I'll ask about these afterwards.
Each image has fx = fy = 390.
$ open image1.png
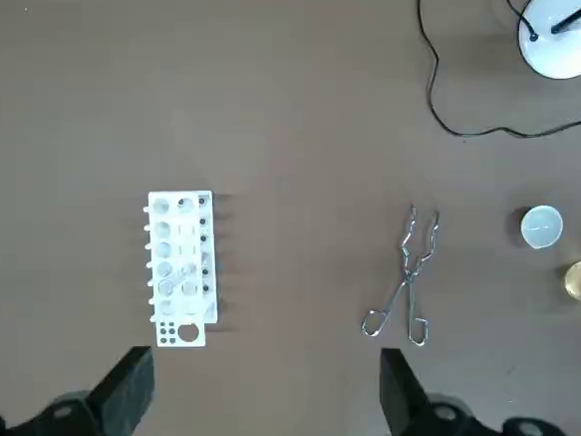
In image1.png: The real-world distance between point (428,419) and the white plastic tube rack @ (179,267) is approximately 0.492 m.
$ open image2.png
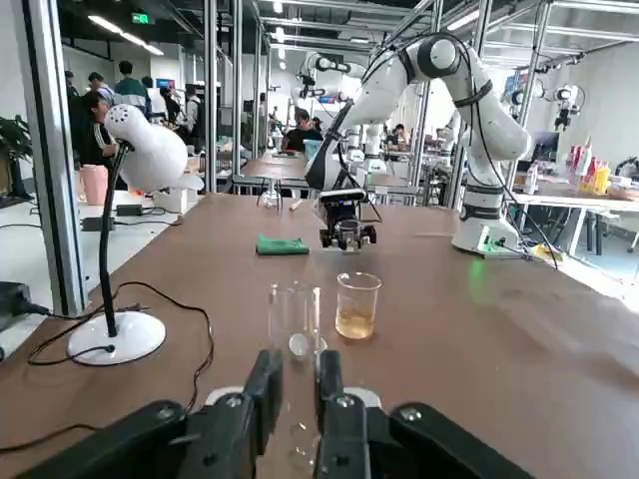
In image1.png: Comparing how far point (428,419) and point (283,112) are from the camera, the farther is point (283,112).
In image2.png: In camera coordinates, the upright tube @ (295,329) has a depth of 0.124 m.
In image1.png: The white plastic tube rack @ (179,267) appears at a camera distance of 0.546 m.
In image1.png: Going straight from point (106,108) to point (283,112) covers 0.281 m.
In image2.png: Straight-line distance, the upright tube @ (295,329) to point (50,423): 0.478 m.
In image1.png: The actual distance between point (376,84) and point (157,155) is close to 0.361 m.
